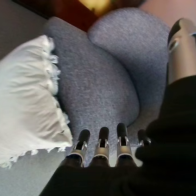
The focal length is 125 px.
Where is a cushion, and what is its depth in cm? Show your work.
Location: (19, 110)
Opposite edges: (10, 52), (28, 151)
Span in pixels = sqrt((28 - 10)**2 + (151 - 52)**2) = 101 px
Real span ~ 32.8 cm
Depth = focal length * real span / span in pixels = 125 * 32.8 / 101 = 40.6 cm
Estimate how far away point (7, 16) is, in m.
0.81
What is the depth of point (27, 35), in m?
0.88
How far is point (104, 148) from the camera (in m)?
0.12
